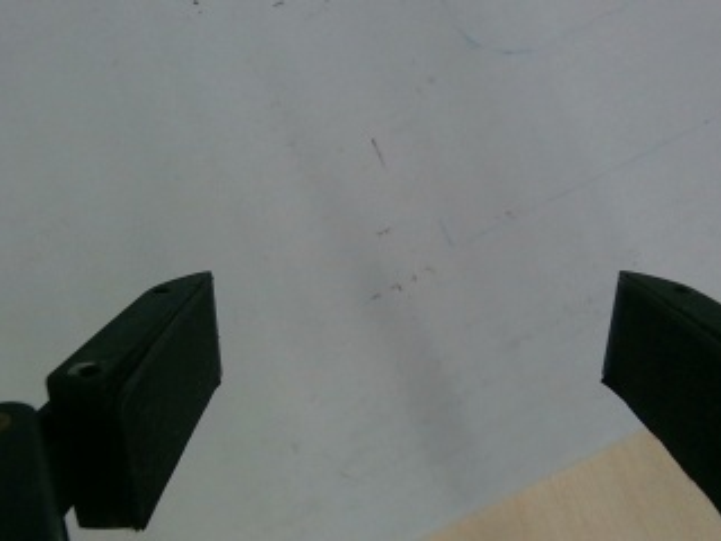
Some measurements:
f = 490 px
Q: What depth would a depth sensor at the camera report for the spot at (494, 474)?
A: 9.2 in.
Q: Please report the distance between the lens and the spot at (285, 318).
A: 9.3 in.
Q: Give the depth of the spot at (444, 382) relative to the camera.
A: 9.3 in.
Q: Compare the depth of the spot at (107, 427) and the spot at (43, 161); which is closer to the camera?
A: The spot at (107, 427).
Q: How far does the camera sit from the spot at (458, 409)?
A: 9.2 in.
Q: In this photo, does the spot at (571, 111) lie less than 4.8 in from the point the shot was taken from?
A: No.
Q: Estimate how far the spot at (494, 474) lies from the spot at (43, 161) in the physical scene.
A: 10.5 in.
